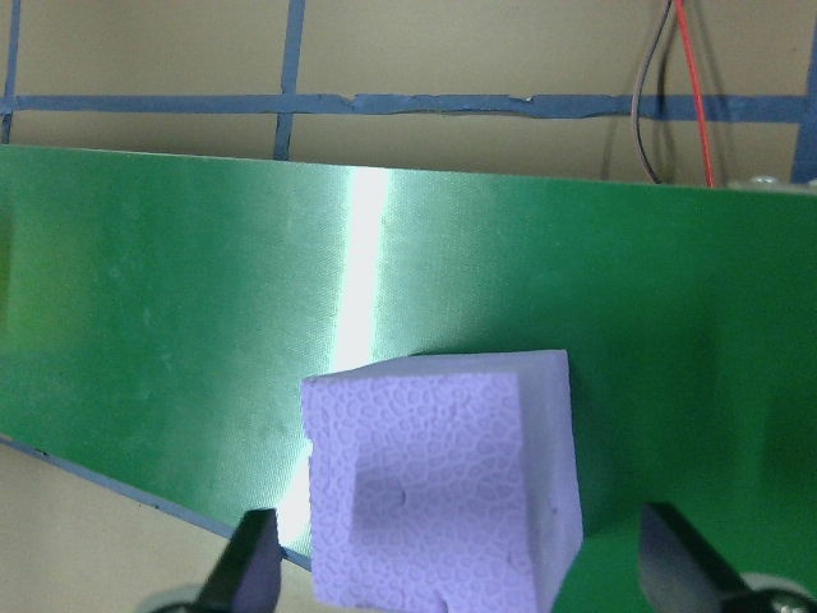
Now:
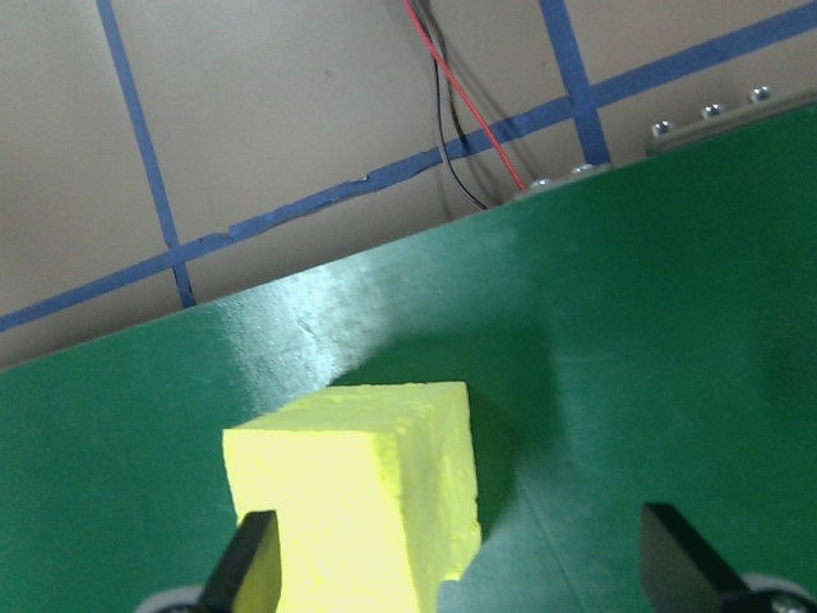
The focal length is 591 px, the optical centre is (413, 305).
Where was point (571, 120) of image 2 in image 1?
[795, 125]
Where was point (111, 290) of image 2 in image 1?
[204, 112]
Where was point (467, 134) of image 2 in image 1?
[668, 96]
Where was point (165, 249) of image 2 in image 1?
[277, 92]
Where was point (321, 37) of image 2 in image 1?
out of view
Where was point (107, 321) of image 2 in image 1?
[188, 142]
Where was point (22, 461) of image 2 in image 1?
[56, 248]
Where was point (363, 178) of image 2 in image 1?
[526, 98]
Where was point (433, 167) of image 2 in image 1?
[610, 117]
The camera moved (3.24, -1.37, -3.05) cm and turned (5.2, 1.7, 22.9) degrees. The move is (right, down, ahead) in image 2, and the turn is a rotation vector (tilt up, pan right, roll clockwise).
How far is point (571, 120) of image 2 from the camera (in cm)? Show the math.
In image 1: (795, 125)
Lens distortion: small
With the camera's turn undone = (795, 125) rotated by (-5.2, -1.7, -22.9) degrees = (675, 60)
Shift in x = 675 - 571 = 104 px
Pixels from centre = 675 - 413 = 262 px
Depth = (focal length · move right - pixels from centre · move ahead) / shift = (591 · 3.24 - 262 · (-3.05)) / 104 = (1914.84 - (-799.1)) / 104 = 2713.94 / 104 = 26.1 cm
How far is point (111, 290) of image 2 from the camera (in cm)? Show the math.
In image 1: (204, 112)
Lens distortion: small
With the camera's turn undone = (204, 112) rotated by (-5.2, -1.7, -22.9) degrees = (140, 265)
Shift in x = 140 - 111 = 29 px
Pixels from centre = 140 - 413 = -273 px
Depth = (focal length · move right - pixels from centre · move ahead) / shift = (591 · 3.24 - (-273) · (-3.05)) / 29 = (1914.84 - 832.65) / 29 = 1082.19 / 29 = 37.3 cm
